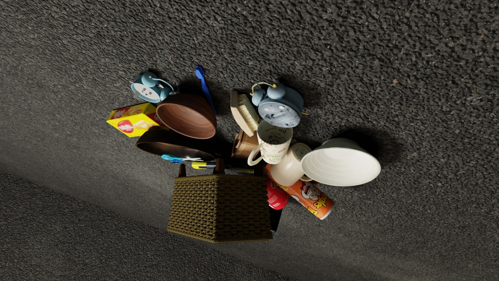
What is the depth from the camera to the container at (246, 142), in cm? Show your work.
Edge pixels: (240, 129), (240, 158)
Real size across the view ≈ 7.6 cm
Size in pixels = 158 − 129 = 29 px
Focal length ≈ 360 px
Distance from the camera = focal length × real size ÷ size in pixels = 360 × 7.6 ÷ 29 = 94.3 cm
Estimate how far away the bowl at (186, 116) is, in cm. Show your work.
Edge pixels: (157, 107), (217, 125)
Real size across the view ≈ 15.0 cm
Size in pixels = √((217 − 157)² + (125 − 107)²) = 63 px
Distance from the camera = focal length × real size ÷ size in pixels = 360 × 15.0 ÷ 63 = 85.7 cm
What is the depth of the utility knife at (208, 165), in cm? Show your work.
Edge pixels: (191, 165), (229, 165)
Real size across the view ≈ 13.1 cm
Size in pixels = 229 − 191 = 38 px
Distance from the camera = focal length × real size ÷ size in pixels = 360 × 13.1 ÷ 38 = 124.1 cm
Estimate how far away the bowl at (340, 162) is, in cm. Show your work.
Edge pixels: (300, 162), (379, 162)
Real size across the view ≈ 18.2 cm
Size in pixels = 379 − 300 = 79 px
Distance from the camera = focal length × real size ÷ size in pixels = 360 × 18.2 ÷ 79 = 82.9 cm
